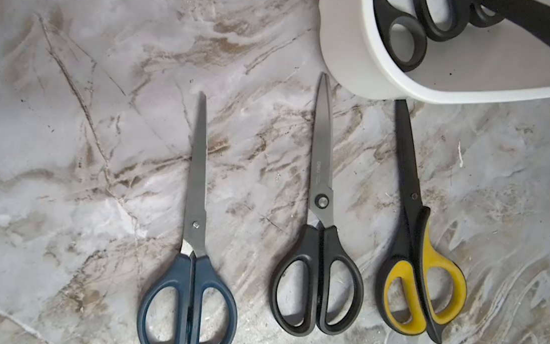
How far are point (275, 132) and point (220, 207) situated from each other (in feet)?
0.196

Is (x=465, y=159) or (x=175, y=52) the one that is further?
(x=465, y=159)

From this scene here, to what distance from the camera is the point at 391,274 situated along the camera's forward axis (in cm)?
26.8

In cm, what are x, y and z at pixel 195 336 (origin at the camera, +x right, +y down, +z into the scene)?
(-5.2, 10.0, 21.1)

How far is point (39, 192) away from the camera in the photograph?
0.178 m

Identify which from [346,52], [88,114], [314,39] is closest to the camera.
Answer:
[88,114]

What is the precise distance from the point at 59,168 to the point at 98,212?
0.115ft

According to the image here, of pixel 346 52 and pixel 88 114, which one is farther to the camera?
pixel 346 52

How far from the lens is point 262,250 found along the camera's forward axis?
237 mm

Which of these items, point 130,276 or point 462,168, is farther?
point 462,168

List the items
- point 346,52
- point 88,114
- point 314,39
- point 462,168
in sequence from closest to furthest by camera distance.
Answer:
point 88,114 < point 346,52 < point 314,39 < point 462,168

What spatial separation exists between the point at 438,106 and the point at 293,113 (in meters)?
0.110

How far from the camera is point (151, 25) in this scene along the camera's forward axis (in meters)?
0.199

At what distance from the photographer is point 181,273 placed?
0.208m

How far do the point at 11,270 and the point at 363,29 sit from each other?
235mm

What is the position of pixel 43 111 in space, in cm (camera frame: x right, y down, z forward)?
(-13.8, -3.4, 17.7)

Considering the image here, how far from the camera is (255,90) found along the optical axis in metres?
0.227

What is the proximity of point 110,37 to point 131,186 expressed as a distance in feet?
0.285

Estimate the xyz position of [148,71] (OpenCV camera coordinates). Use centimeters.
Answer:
(-7.9, -5.9, 20.0)

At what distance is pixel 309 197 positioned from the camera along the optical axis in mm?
243

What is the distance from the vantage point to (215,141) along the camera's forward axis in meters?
0.219

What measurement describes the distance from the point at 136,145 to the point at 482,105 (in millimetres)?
253

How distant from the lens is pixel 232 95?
222mm
